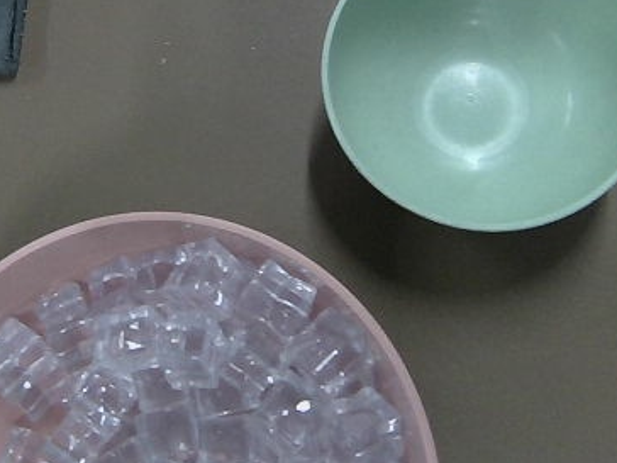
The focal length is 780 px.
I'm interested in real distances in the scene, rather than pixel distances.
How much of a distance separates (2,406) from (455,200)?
212 mm

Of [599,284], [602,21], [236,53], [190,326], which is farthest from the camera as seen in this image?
[236,53]

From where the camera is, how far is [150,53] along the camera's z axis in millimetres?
391

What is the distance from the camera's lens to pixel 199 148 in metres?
0.383

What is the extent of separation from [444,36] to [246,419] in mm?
197

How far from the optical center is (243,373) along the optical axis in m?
0.308

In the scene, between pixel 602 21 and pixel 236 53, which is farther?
pixel 236 53

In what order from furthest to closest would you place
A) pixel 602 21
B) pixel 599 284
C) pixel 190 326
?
pixel 599 284 > pixel 602 21 > pixel 190 326

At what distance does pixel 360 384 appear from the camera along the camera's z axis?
0.944 feet

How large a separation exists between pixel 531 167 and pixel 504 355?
0.279ft

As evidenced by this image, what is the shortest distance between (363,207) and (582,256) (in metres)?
0.100

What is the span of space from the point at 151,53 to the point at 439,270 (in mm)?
179

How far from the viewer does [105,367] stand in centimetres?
32.0

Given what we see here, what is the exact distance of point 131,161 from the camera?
1.263ft

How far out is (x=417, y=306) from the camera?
0.366m

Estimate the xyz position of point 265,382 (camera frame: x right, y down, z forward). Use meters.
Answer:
(-0.017, 0.058, 0.306)

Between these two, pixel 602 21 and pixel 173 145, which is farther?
pixel 173 145

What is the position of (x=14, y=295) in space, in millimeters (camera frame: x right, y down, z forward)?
(-115, 25, 303)

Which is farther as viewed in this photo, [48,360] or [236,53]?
[236,53]

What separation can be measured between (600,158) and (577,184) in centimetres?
1.5

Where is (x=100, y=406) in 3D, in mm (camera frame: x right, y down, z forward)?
(-85, 71, 322)

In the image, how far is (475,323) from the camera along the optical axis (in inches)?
14.31

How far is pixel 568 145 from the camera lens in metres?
0.350
